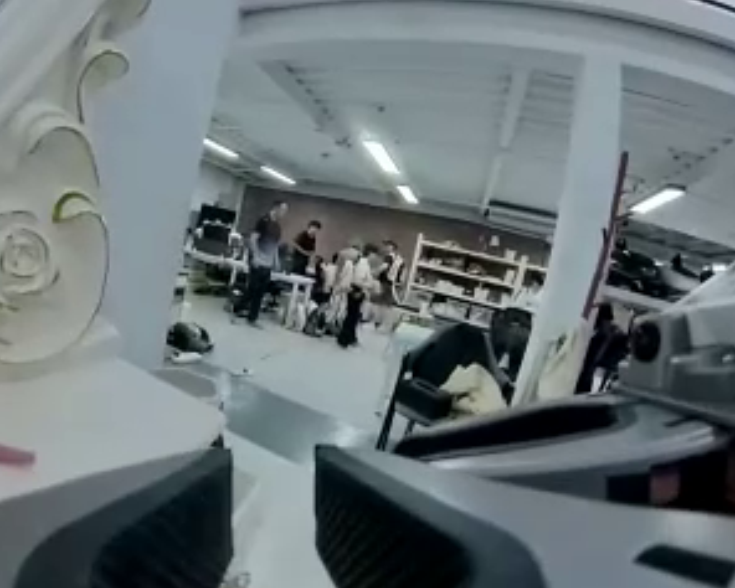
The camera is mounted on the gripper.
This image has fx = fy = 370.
<question>What's farther from the viewpoint: the surface at (540, 465) or the surface at (361, 26)?</question>
<answer>surface at (361, 26)</answer>
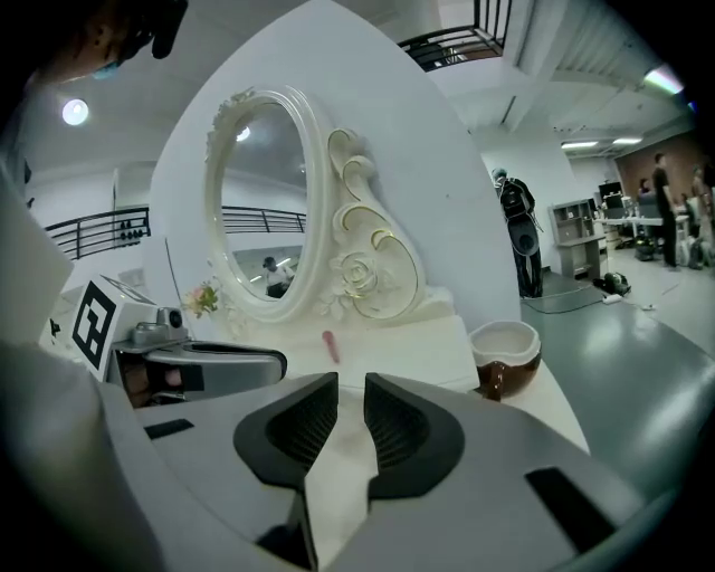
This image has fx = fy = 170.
<question>What's farther from the viewpoint: the surface at (293, 170) or the surface at (394, 212)?</question>
<answer>surface at (293, 170)</answer>
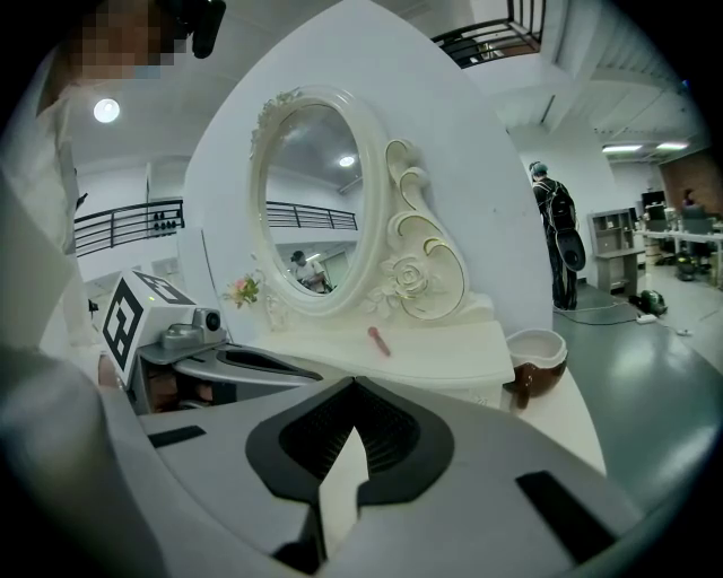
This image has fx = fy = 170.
<question>What's farther from the viewpoint: the surface at (450, 290) or the surface at (293, 341)?</question>
<answer>surface at (293, 341)</answer>
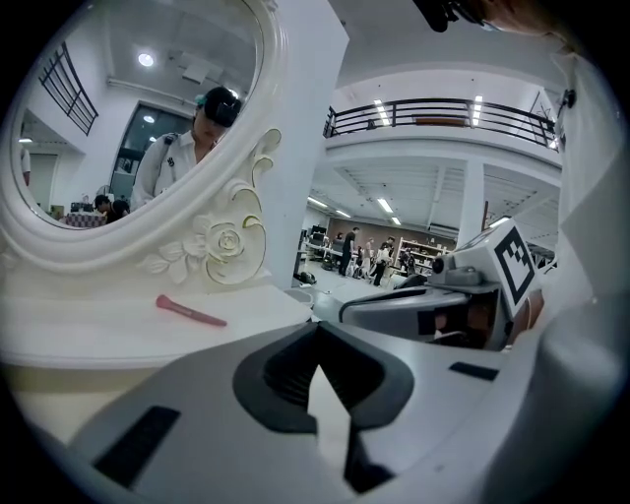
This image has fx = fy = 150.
<question>What's farther from the viewpoint: the surface at (403, 242) or the surface at (288, 137)?</question>
<answer>surface at (403, 242)</answer>
